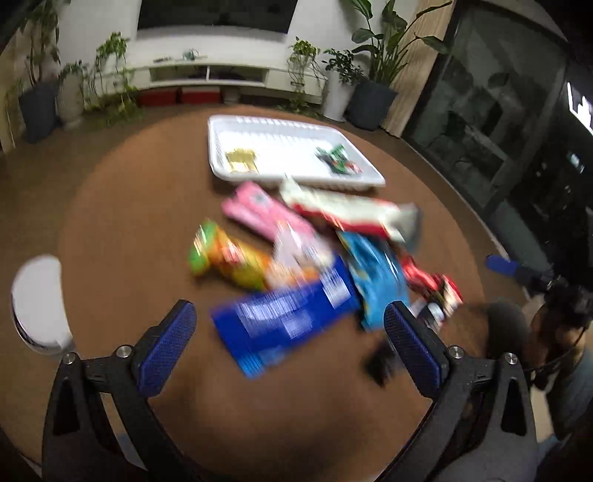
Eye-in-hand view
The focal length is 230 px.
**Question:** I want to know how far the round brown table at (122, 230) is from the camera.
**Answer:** It's 22.1 centimetres away.

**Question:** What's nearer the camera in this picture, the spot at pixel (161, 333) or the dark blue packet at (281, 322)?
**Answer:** I'd say the spot at pixel (161, 333).

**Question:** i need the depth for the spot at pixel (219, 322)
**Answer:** 16.8 centimetres or so.

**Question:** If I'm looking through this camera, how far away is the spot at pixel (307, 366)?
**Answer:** It's 18.1 centimetres away.

